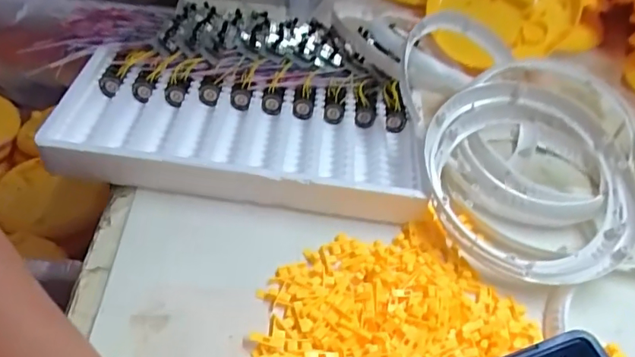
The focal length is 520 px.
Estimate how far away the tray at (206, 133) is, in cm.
49.6
